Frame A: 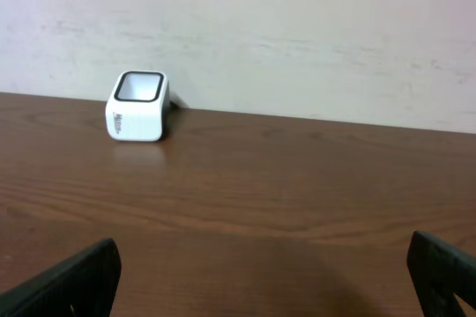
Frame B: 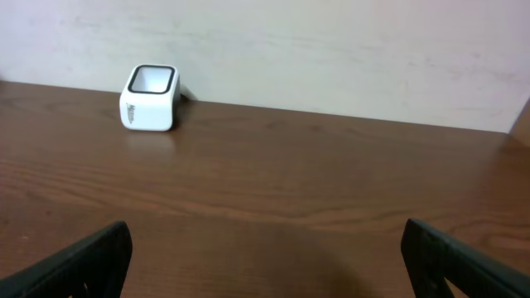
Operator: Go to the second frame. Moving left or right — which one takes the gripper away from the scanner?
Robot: right
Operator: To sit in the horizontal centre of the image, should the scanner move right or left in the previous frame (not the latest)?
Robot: right
